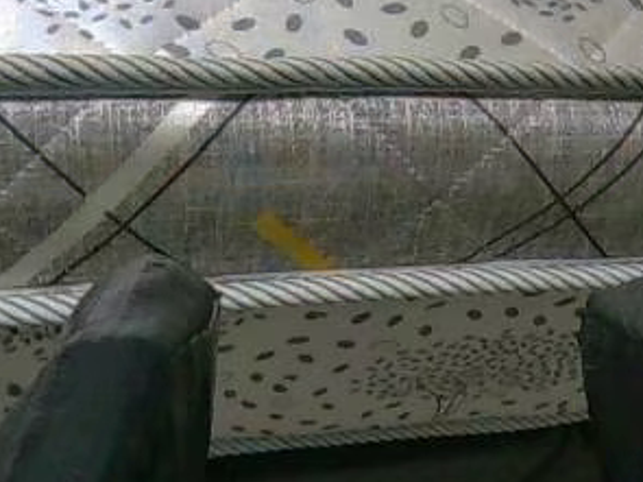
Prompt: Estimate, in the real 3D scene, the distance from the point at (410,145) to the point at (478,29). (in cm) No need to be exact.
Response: 5

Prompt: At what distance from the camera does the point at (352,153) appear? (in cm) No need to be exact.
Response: 27

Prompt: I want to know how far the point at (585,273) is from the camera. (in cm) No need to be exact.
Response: 31

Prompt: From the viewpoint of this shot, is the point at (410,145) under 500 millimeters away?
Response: yep

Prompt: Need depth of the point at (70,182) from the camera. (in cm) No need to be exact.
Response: 25

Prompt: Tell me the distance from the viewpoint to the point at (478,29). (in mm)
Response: 290

